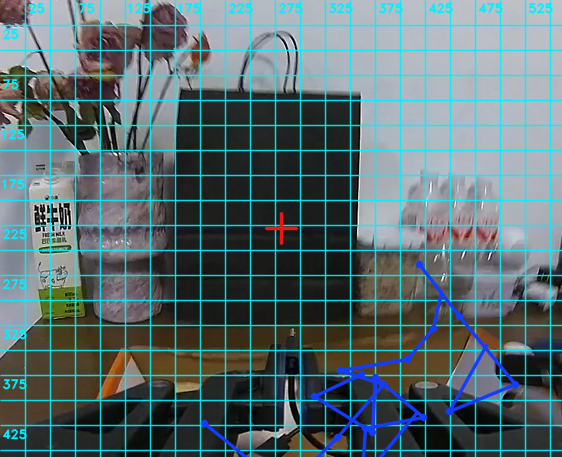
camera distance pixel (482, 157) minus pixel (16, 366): 31.0 cm
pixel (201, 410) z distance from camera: 7.7 cm
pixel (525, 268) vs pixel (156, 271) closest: Pixel (156, 271)
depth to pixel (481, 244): 65.5 cm
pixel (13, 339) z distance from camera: 62.1 cm
